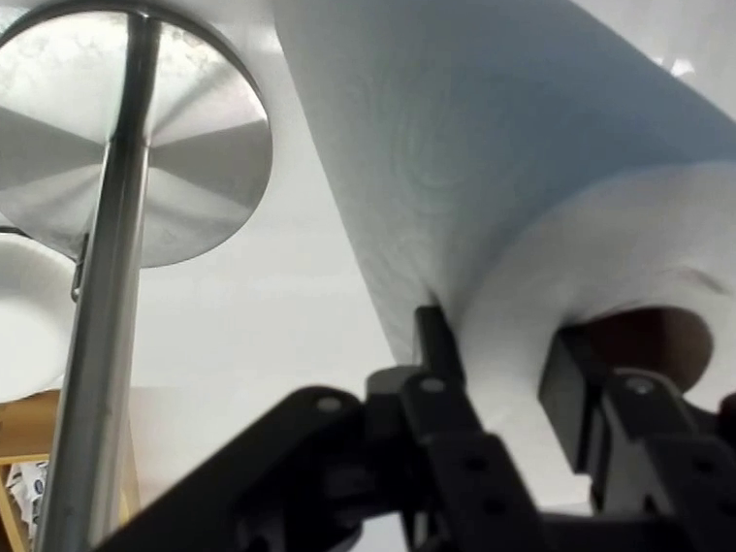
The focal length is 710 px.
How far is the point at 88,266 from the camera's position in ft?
1.060

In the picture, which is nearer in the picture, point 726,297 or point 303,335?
point 726,297

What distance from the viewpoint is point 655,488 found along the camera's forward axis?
0.095 meters

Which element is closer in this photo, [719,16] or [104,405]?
[104,405]

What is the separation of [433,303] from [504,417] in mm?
31

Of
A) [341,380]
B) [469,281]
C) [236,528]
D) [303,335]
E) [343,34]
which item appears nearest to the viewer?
[236,528]

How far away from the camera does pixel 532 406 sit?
0.526ft

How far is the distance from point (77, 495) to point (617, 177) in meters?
0.192

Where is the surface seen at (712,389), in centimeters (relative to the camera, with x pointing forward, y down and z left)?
(16.4, 2.6, -7.9)

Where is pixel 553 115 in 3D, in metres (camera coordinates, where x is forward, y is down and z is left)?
(0.146, -0.033, -0.038)

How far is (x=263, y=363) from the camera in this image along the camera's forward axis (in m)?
0.566

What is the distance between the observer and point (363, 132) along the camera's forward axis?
0.638ft

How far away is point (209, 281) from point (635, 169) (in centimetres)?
40.9

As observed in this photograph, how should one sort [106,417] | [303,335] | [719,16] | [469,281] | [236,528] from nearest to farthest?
[236,528] → [469,281] → [106,417] → [719,16] → [303,335]

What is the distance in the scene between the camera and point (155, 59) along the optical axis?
386 mm

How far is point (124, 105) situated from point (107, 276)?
12.8 centimetres

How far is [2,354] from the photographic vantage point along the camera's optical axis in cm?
46.2

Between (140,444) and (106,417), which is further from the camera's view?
(140,444)

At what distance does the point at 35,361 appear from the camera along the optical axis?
0.473 meters

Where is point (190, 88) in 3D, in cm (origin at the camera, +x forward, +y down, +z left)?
(39.9, -10.5, 10.0)

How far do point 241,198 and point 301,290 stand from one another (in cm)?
10.3

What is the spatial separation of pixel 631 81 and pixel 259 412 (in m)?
0.499

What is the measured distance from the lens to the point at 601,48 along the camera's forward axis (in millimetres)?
166
